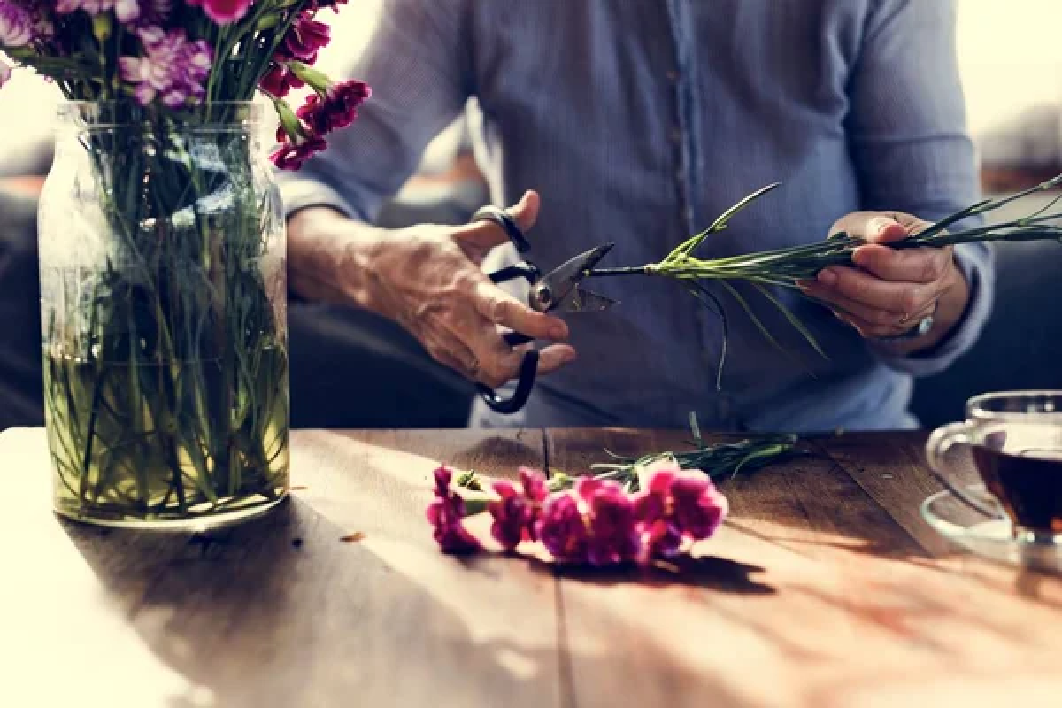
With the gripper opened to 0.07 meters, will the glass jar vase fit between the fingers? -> No.
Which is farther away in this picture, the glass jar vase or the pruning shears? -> The pruning shears is deeper.
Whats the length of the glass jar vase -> Roughly 0.23 meters at its longest.
